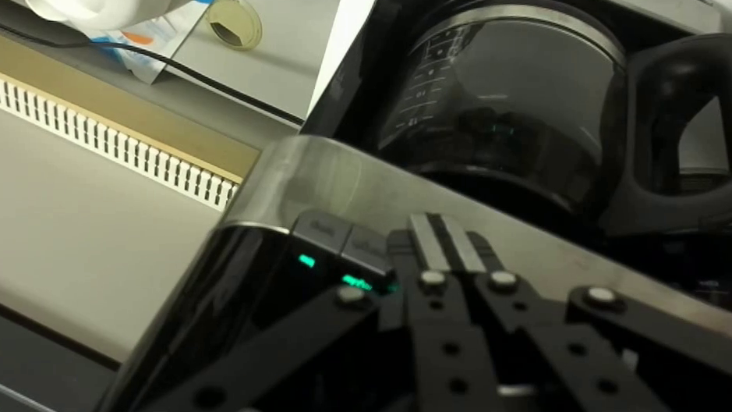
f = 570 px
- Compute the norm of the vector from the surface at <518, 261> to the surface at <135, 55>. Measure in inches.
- About 26.3 inches, straight-line.
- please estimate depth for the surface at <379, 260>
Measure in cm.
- Its depth is about 17.4 centimeters.
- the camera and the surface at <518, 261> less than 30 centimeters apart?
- Yes
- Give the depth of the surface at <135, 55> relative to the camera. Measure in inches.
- The surface at <135, 55> sits about 28.2 inches away.
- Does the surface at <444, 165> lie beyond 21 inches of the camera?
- No
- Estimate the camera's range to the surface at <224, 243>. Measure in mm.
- Its depth is about 179 millimeters.
